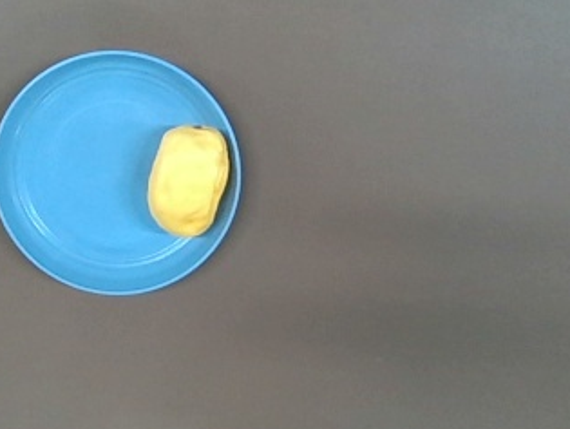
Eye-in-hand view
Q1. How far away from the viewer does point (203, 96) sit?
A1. 55.8 centimeters

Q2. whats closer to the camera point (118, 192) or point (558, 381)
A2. point (118, 192)

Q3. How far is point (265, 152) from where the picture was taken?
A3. 58.5 centimeters

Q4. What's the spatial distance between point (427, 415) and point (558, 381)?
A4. 12.2 centimeters

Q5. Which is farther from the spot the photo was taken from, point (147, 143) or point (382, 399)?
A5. point (382, 399)

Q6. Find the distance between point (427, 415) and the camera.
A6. 66.9 centimeters

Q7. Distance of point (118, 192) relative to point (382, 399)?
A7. 30.6 centimeters

